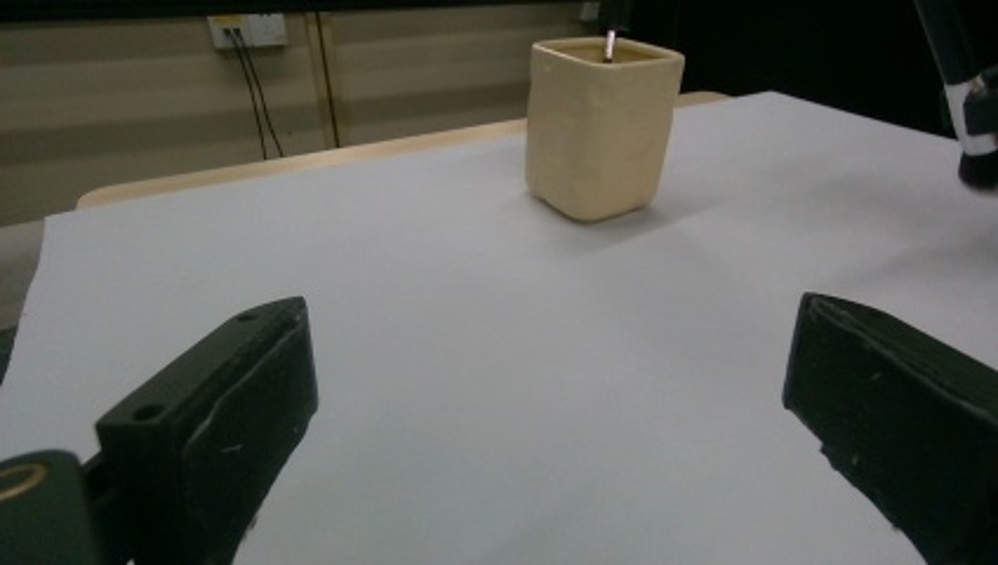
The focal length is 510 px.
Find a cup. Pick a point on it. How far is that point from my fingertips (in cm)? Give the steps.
Where the fingertips would meet: pixel (543, 316), depth ≈ 11.4 cm
Cup: pixel (603, 125), depth ≈ 31.8 cm
Ahead = object depth − fingertip depth = 31.8 − 11.4 = 20.4 cm
Right of the fingertips ≈ 5.5 cm
Down from the fingertips ≈ -10.5 cm
Total distance = √(ahead² + right² + down²) = √(20.4² + 5.5² + (-10.5)²) = 23.6 cm
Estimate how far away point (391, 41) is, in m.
1.439
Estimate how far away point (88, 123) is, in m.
1.157
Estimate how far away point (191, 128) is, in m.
1.269
